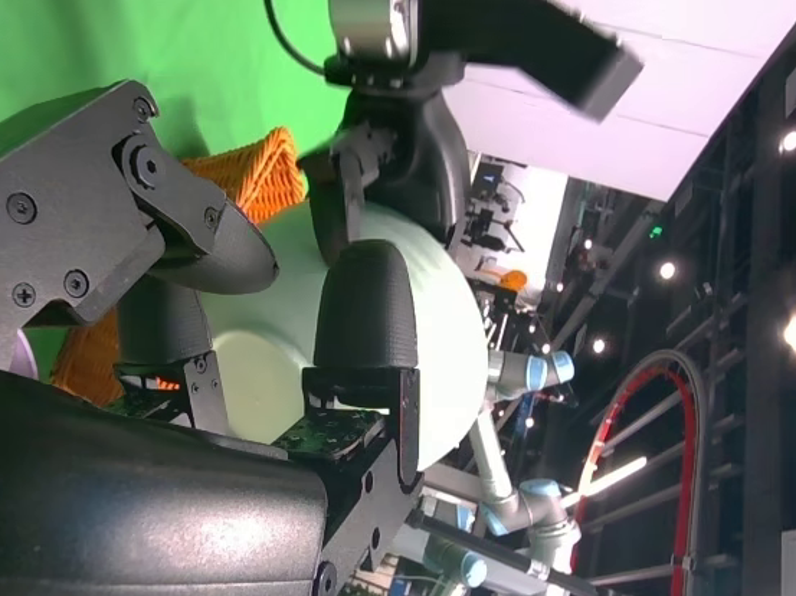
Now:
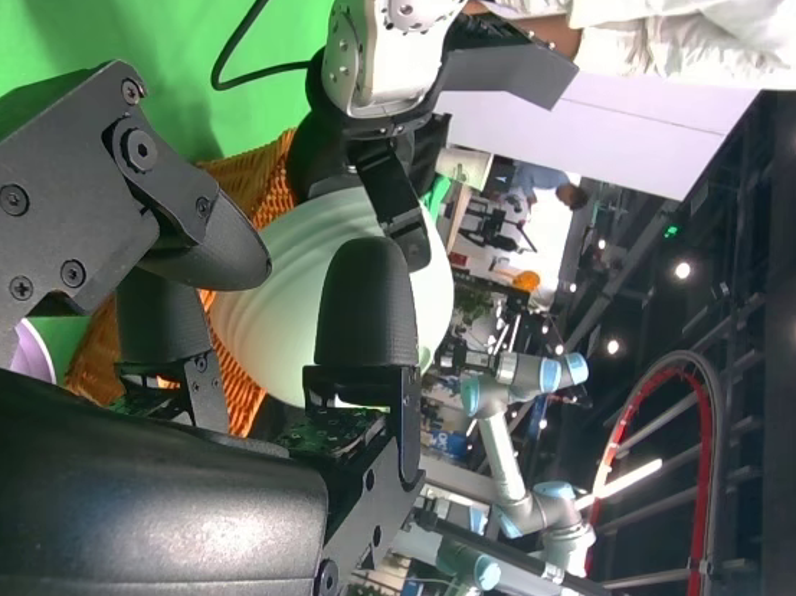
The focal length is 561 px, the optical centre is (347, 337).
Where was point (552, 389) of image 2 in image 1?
[538, 387]
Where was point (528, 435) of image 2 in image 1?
[515, 433]
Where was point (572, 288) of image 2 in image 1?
[558, 288]
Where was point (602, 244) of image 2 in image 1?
[588, 243]
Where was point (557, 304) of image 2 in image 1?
[544, 303]
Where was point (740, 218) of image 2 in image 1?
[723, 219]
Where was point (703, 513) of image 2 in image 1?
[686, 510]
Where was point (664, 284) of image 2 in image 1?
[649, 284]
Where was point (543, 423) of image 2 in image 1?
[529, 422]
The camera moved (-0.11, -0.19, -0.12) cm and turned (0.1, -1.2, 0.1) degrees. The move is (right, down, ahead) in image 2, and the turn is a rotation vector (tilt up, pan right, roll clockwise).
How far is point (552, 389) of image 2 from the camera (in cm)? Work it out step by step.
Same point in image 1: (538, 387)
Lens distortion: small
Corrected for the turn = (538, 387) rotated by (-0.1, 1.2, -0.1) degrees = (551, 388)
Disparity in x = 551 - 552 = -1 px, too small to triangulate
Estimated depth: about 122.5 cm
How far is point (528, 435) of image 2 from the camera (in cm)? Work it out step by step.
Same point in image 1: (515, 433)
Lens distortion: small
Corrected for the turn = (515, 433) rotated by (-0.1, 1.2, -0.1) degrees = (528, 434)
Disparity in y = 434 - 435 = -1 px, too small to triangulate
Estimated depth: about 587.6 cm
